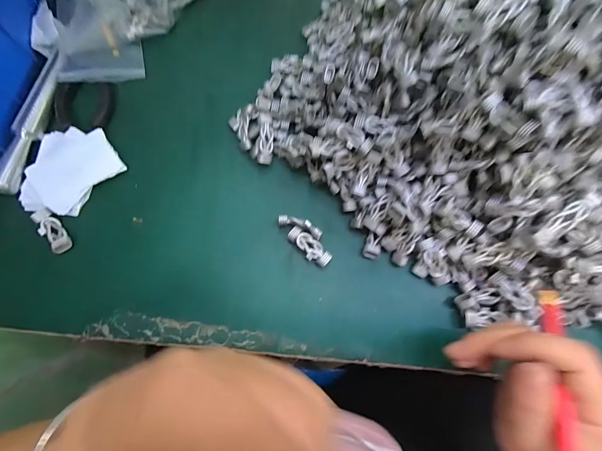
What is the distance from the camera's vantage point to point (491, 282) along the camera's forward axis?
26.4 centimetres

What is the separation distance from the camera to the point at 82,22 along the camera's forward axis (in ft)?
1.05

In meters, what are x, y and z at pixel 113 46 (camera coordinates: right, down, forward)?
(-0.207, -0.197, 0.327)

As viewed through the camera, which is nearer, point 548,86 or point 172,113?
point 548,86

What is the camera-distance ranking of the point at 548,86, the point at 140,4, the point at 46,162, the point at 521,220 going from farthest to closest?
the point at 140,4, the point at 46,162, the point at 521,220, the point at 548,86

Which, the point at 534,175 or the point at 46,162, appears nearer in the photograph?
the point at 534,175

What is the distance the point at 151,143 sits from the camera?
304 millimetres

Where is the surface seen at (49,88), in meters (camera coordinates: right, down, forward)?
(-0.257, -0.140, 0.302)

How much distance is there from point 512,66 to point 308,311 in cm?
25.3

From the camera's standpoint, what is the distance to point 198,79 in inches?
12.89

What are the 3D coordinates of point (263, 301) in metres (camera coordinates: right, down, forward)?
(-0.034, 0.070, 0.272)

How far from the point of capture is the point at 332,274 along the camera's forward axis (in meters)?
0.28

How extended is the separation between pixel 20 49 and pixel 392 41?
364mm

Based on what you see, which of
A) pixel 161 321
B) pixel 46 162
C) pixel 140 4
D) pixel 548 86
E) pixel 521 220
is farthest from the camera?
pixel 140 4

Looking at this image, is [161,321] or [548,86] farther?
[161,321]

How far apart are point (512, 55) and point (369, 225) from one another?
0.17 m

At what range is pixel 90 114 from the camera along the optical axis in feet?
0.99

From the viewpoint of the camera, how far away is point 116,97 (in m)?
0.31

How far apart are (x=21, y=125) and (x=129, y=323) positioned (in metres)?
0.21

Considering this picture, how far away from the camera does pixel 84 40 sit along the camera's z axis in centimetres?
31.9

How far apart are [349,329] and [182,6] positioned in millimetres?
406

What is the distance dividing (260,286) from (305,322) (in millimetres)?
53

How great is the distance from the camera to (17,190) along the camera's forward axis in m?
0.28
